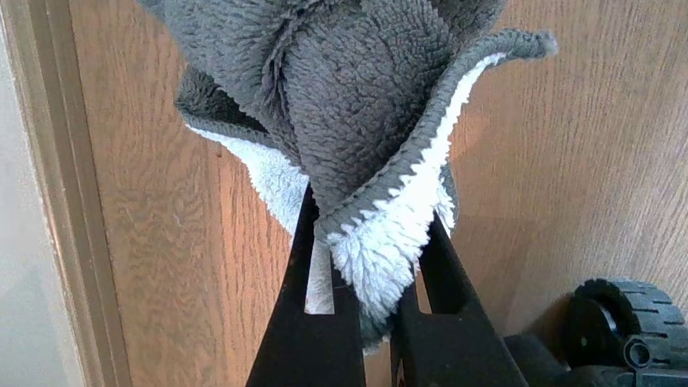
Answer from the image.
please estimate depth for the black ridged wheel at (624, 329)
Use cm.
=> 45.2
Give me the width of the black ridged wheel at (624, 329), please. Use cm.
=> 12.8
